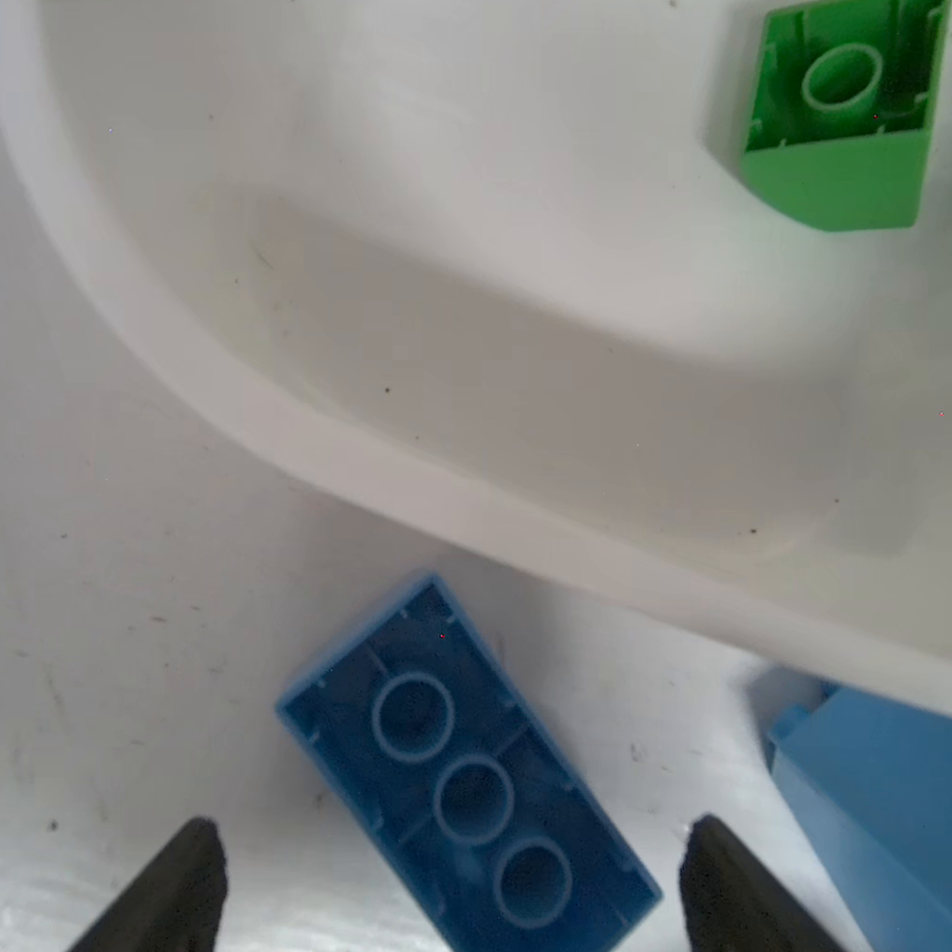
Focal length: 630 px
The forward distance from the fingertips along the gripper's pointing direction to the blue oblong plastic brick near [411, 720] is 1.4 centimetres.
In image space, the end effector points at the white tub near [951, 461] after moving up.
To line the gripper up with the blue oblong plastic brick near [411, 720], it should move 0.5 centimetres to the left and 1.0 centimetres up.
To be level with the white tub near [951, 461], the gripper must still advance 4.6 centimetres.
